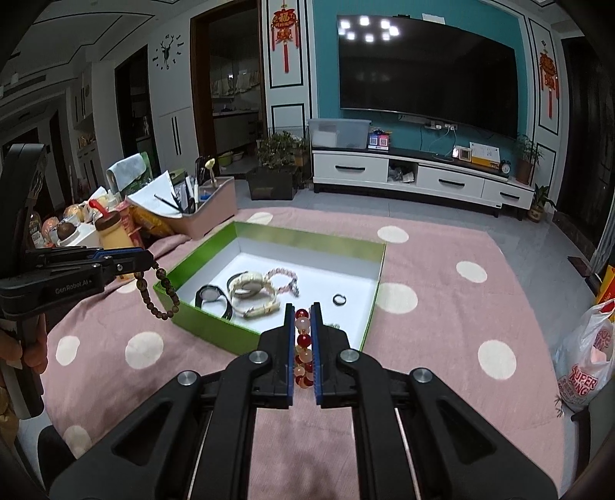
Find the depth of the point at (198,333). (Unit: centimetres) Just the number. 28.2
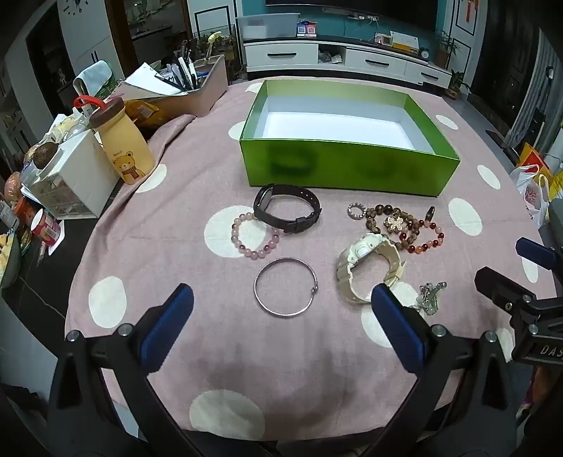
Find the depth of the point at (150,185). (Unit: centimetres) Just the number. 28.9
